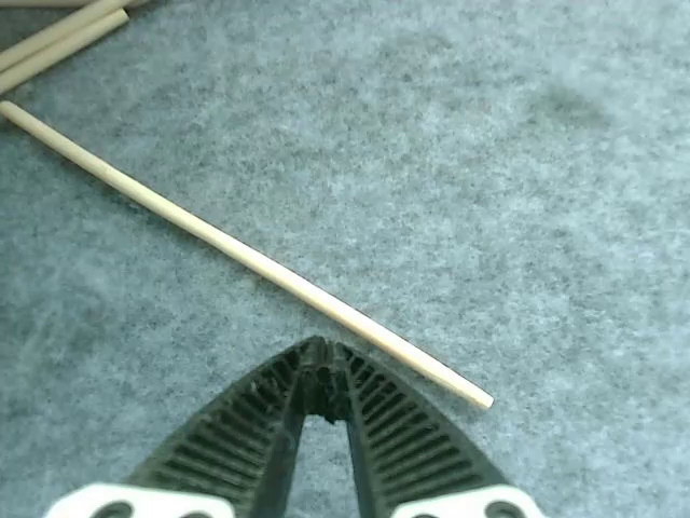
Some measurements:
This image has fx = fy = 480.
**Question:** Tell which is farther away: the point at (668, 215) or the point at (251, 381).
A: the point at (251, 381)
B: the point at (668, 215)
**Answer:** B

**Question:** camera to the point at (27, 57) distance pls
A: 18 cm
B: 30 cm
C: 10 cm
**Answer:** A

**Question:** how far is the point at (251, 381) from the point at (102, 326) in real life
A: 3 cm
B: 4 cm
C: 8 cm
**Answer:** C

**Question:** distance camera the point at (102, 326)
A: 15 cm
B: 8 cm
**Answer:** A

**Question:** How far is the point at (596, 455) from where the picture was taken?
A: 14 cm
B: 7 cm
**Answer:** A

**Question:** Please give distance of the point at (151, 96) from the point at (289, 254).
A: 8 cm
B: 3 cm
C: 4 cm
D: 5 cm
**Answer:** A

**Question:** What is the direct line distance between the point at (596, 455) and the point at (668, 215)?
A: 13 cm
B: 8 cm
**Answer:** B

